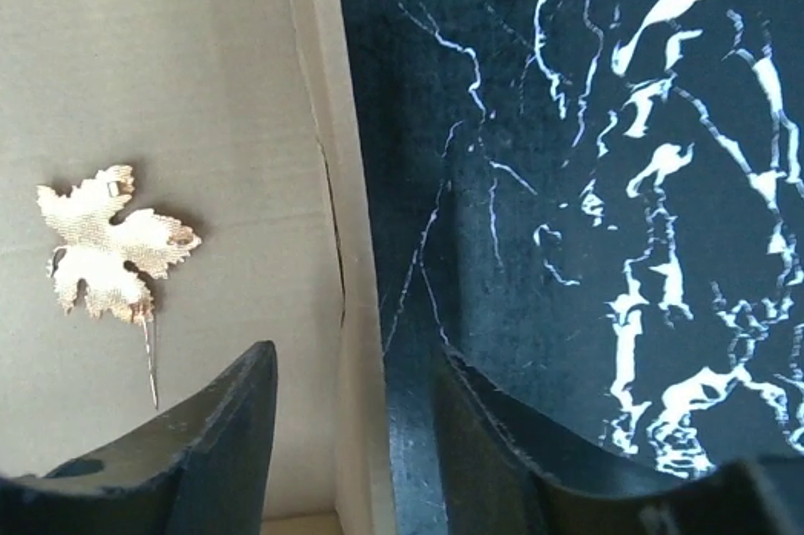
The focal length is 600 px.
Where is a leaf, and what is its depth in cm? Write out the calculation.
Location: (149, 239)
Edges: (102, 170), (142, 323)
Apparent size = √((142 − 102)² + (323 − 170)²) = 158 px
Actual size ≈ 4.7 cm
Depth = focal length × actual size ÷ apparent size = 600 × 4.7 ÷ 158 = 17.8 cm
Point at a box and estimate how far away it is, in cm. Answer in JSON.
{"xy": [48, 45], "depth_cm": 16.8}
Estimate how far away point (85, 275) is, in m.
0.179
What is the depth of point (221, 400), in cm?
10.5
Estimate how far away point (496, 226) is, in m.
0.186
